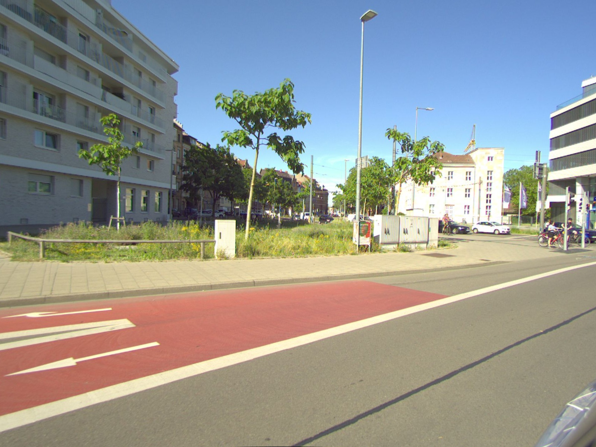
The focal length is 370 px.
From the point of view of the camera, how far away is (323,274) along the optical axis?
9.21 metres

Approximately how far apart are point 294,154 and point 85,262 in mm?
7681

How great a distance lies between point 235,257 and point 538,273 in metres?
8.69

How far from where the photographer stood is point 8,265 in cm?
837

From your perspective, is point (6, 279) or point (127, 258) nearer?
point (6, 279)

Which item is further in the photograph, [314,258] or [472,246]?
[472,246]

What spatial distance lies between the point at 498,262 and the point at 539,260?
2.10 meters

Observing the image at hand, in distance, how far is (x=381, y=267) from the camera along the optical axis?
34.4 ft

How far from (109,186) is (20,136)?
11.2 m

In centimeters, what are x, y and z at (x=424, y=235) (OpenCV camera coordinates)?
(548, 53, 1634)

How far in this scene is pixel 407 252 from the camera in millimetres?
14123

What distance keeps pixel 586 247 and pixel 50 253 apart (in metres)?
26.2

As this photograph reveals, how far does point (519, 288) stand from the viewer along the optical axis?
8304 mm

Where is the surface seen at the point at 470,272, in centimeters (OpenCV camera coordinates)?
(480, 133, 1058)

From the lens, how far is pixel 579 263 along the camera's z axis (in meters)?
13.4

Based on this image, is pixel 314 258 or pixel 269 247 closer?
pixel 314 258

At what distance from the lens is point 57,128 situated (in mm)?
26185

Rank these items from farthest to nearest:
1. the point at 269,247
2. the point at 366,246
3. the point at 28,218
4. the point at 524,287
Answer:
the point at 28,218 > the point at 366,246 > the point at 269,247 > the point at 524,287

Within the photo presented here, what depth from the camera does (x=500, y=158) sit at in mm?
78021

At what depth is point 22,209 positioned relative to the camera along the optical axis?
24.1 m

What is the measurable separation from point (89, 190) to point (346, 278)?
1304 inches

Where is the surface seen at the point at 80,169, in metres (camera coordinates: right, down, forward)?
(-17.23, -4.09, 28.52)

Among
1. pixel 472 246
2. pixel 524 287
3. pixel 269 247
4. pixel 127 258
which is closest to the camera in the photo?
pixel 524 287
